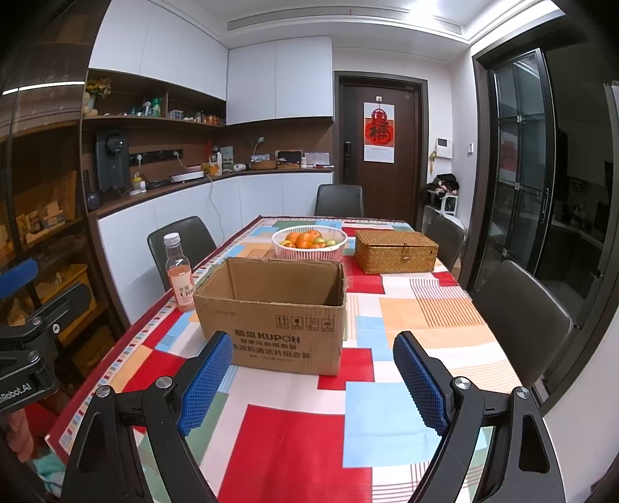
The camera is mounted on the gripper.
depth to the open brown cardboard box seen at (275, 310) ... 321 millimeters
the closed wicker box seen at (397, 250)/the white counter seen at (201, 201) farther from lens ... The white counter
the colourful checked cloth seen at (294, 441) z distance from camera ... 267 millimeters
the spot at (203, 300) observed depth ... 331 millimeters
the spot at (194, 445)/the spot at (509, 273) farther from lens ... The spot at (509, 273)
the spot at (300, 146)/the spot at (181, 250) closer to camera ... The spot at (181, 250)
